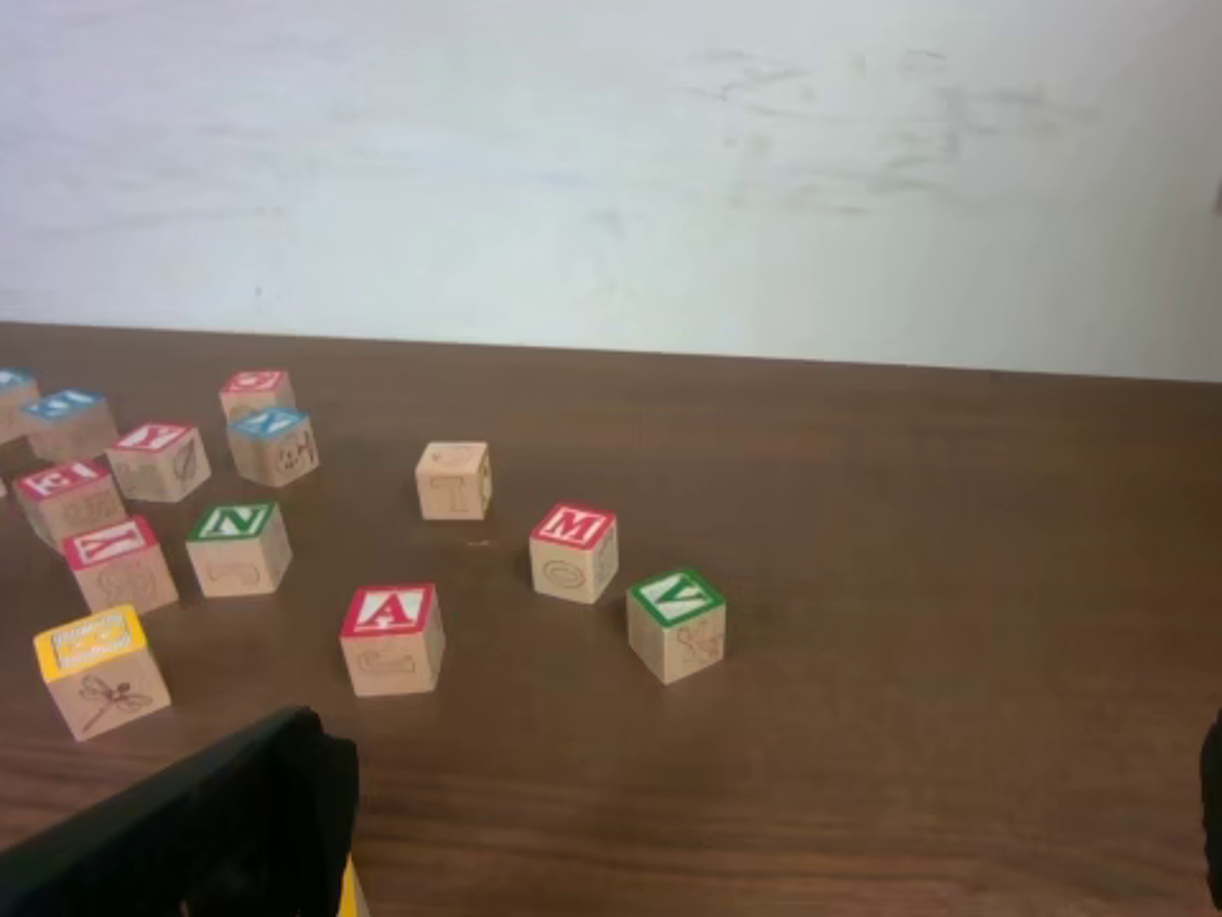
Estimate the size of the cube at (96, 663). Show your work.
Real size ≈ 4.1 cm
Edge pixels: (79, 621), (121, 725)
Apparent size = √((121 − 79)² + (725 − 621)²) = 112 px
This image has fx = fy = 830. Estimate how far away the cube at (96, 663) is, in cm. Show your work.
Distance from the camera = focal length × real size ÷ apparent size = 830 × 4.1 ÷ 112 = 30.4 cm
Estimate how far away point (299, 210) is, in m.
0.57
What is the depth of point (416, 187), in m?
0.57
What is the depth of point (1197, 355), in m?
0.62
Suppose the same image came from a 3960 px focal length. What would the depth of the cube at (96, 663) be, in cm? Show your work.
Distance from the camera = focal length × real size ÷ apparent size = 3960 × 4.1 ÷ 112 = 145.0 cm
